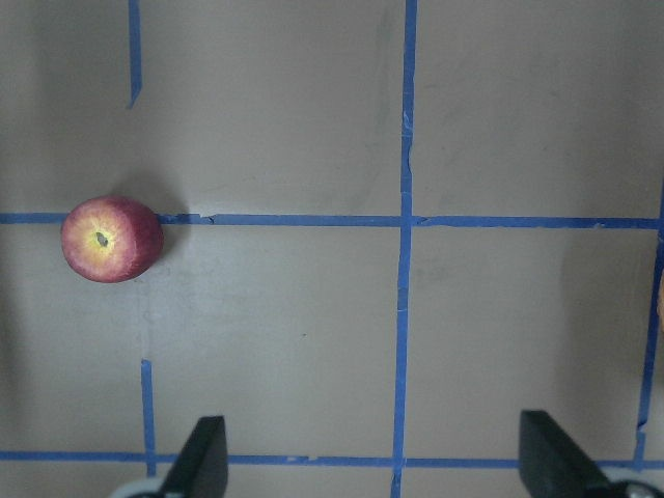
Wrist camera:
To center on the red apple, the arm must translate left.
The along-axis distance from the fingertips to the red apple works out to 23.0 cm.
